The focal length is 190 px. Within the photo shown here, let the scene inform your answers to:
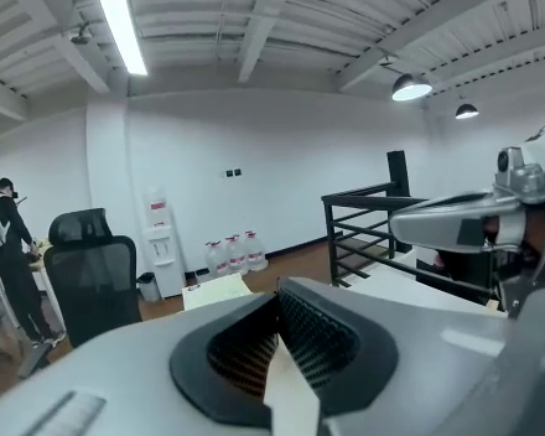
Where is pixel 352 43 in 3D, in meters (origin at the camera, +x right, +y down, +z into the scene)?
(1.062, -2.216, 1.706)

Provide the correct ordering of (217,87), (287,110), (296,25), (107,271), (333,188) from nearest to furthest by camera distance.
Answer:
1. (107,271)
2. (296,25)
3. (217,87)
4. (287,110)
5. (333,188)

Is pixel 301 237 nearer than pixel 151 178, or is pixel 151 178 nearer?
pixel 151 178

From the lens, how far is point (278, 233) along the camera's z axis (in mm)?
2587

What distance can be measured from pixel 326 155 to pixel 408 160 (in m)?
2.077

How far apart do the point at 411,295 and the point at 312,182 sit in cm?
229.2

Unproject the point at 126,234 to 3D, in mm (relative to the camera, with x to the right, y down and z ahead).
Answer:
(-1631, 230, 1811)

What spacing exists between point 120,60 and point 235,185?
6.813 feet

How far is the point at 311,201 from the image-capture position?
2.671 m

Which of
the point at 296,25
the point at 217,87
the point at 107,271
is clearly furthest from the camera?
the point at 217,87

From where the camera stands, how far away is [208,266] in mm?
2124

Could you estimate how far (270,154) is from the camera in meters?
2.371

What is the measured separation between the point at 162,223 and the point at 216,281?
1.785 metres

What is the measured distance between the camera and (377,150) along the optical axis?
294.7 cm

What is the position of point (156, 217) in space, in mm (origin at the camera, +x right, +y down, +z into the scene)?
(-1202, 18, 1773)

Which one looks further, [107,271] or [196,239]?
[196,239]

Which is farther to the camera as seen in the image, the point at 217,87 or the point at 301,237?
the point at 301,237

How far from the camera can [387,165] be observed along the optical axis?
10.087ft

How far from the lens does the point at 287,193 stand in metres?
2.540

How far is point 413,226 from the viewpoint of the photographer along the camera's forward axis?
5.38 inches

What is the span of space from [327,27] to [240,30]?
954mm

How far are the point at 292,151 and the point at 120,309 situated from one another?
242.9 cm

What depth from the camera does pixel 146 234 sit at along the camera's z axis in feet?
5.526
